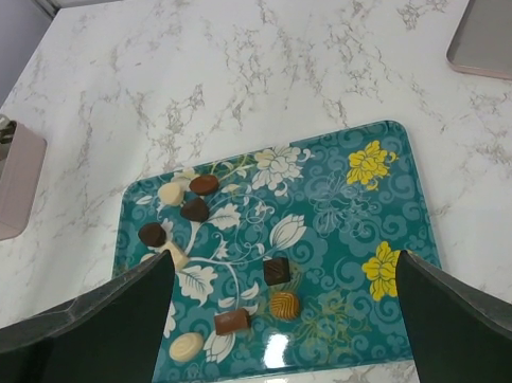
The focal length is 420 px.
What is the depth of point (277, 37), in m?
0.63
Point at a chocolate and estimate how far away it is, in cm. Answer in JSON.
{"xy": [229, 322], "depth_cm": 43.0}
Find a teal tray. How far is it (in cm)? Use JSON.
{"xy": [333, 202], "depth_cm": 47.0}
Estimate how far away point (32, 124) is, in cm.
72.2
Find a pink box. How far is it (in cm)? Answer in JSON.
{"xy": [5, 221], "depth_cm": 58.5}
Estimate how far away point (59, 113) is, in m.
0.71
